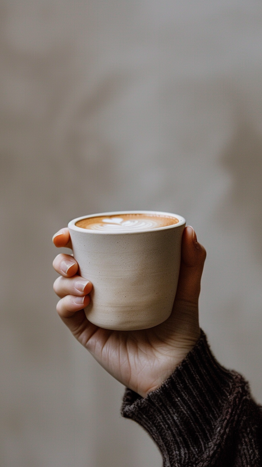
would the white ceramic mug located at x=129, y=272 be more than 0.05 metres across
Answer in JSON. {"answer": true}
What does the cup rim located at x=127, y=232 measure lengthwise in metres? No need to be exact. Answer in JSON. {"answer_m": 0.09}
Camera distance of the white ceramic mug located at x=129, y=272 in metres? No need to be exact. Answer in JSON. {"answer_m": 0.45}
